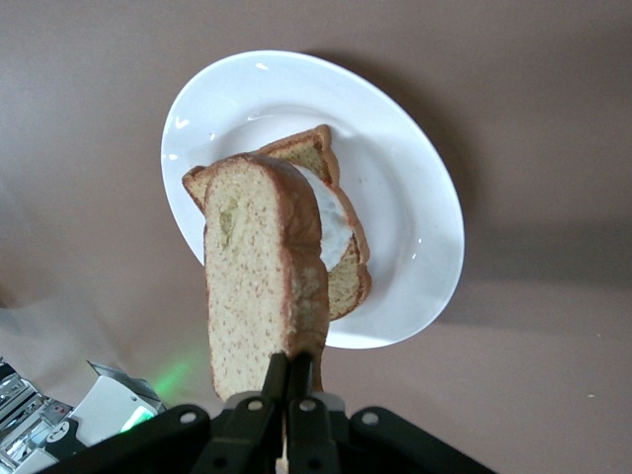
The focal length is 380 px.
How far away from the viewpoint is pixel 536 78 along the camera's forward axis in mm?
182

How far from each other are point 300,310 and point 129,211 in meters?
0.31

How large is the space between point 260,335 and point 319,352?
0.03 m

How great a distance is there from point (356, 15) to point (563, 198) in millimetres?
149

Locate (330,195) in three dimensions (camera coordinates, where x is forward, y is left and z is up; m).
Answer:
(0.239, -0.007, 0.027)

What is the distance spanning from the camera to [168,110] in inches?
11.75

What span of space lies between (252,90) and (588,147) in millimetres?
183

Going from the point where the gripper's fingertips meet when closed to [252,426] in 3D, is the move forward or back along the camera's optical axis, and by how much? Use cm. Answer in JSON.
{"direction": "back", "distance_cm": 5.7}

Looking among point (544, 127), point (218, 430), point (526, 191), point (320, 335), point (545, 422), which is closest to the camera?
point (218, 430)

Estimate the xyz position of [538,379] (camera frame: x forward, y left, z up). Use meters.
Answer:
(0.279, -0.162, -0.104)

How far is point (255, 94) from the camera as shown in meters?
0.23

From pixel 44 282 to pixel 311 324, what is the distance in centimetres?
64.2

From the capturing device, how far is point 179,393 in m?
0.62

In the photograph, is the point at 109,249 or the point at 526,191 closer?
the point at 526,191

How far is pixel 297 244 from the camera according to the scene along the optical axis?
0.16m

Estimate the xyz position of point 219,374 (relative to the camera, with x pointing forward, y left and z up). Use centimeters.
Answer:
(19.4, 5.0, -6.9)

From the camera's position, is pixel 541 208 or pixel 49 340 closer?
pixel 541 208

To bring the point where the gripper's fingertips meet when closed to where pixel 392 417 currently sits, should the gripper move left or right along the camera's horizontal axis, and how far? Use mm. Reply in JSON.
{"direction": "right", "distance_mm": 32}

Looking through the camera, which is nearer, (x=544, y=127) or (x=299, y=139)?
(x=544, y=127)

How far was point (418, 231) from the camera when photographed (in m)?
0.23

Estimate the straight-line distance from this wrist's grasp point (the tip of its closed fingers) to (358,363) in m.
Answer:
0.21

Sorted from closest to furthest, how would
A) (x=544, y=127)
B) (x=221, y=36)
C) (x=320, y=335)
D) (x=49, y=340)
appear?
(x=320, y=335)
(x=544, y=127)
(x=221, y=36)
(x=49, y=340)

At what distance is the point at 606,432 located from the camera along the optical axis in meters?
0.28

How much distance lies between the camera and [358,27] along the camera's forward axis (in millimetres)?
206

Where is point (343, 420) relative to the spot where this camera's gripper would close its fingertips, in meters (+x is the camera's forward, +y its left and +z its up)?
(-0.047, -0.018, 0.004)

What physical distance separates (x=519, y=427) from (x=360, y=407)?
0.15m

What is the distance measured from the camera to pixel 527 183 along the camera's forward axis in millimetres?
210
